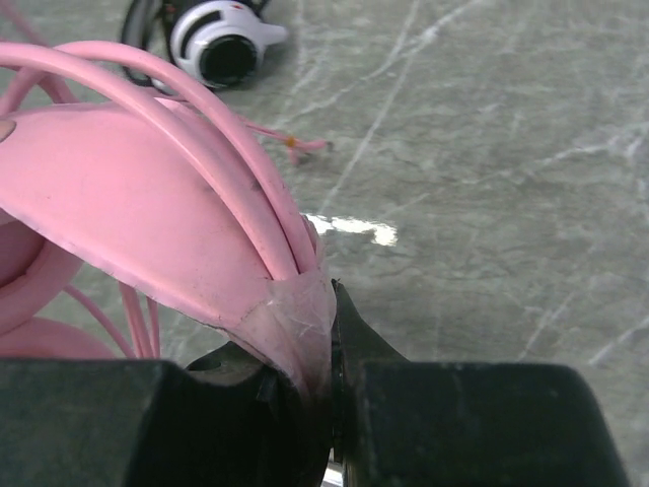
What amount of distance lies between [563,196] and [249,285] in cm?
34.7

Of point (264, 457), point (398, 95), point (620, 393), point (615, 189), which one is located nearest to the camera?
point (264, 457)

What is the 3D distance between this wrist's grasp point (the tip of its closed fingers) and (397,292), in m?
0.243

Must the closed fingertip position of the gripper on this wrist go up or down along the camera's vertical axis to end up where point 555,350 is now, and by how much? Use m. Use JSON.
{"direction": "down", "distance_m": 0.073}

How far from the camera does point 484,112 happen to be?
1.243 ft

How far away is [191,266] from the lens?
0.261ft

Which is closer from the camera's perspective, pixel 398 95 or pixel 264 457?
pixel 264 457

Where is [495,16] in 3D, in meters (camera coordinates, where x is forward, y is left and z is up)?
(0.389, -0.161, 0.221)

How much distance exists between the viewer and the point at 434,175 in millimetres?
385

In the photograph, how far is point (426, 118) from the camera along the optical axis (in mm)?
396

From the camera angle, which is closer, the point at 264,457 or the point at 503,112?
the point at 264,457

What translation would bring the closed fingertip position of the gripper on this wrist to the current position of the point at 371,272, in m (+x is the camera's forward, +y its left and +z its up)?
(0.242, -0.044, -0.012)

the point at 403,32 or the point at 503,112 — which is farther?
the point at 403,32

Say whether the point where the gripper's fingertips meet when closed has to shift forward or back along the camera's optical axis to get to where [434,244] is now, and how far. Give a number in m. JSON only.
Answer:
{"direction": "forward", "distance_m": 0.226}

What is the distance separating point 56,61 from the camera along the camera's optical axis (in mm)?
96

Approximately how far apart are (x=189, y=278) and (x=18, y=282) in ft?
0.317

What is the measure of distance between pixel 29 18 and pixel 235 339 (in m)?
0.797

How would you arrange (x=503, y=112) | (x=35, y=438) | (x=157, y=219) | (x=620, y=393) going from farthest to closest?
1. (x=503, y=112)
2. (x=620, y=393)
3. (x=157, y=219)
4. (x=35, y=438)

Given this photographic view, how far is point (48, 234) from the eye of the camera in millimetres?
84

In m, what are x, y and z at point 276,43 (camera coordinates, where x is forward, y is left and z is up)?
(0.466, 0.065, 0.233)

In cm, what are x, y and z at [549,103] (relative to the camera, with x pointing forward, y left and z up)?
(36.1, -19.8, 12.6)

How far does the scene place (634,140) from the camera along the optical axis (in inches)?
13.22

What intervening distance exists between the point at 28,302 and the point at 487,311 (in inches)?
12.90

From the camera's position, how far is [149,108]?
0.289 ft

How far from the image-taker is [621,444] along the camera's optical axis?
0.308 m

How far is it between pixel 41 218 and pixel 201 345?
0.383 metres
